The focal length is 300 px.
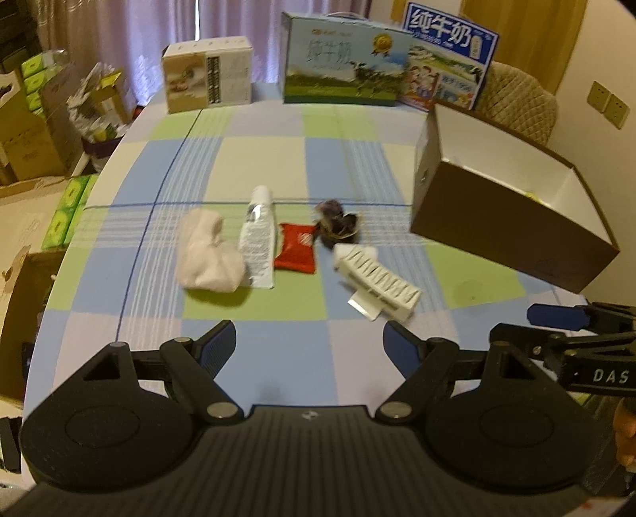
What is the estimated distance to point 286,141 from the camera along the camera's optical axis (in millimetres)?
494

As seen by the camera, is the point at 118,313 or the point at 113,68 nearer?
the point at 118,313

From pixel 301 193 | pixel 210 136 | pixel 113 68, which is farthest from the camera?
pixel 113 68

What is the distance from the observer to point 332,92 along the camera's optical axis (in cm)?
58.8

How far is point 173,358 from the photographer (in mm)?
83

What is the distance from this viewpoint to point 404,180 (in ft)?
1.517

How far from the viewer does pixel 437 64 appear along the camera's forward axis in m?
0.559

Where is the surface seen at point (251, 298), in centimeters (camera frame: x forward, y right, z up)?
(30.3, -6.2, -4.6)

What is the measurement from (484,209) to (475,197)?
2.2 cm

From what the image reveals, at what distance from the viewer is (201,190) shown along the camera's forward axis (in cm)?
39.8

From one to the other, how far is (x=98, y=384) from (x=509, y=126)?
1.082 metres

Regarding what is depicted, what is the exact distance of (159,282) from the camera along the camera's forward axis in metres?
0.300

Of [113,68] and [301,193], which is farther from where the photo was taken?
[113,68]

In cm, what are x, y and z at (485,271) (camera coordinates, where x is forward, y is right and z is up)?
(36.1, 24.2, -2.4)

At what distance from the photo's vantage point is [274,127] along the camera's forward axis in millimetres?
519

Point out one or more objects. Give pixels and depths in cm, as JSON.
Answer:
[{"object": "bunched white cloth", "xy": [206, 254], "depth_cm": 26.6}]

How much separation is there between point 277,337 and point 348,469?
242mm

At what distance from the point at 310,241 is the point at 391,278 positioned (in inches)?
4.01
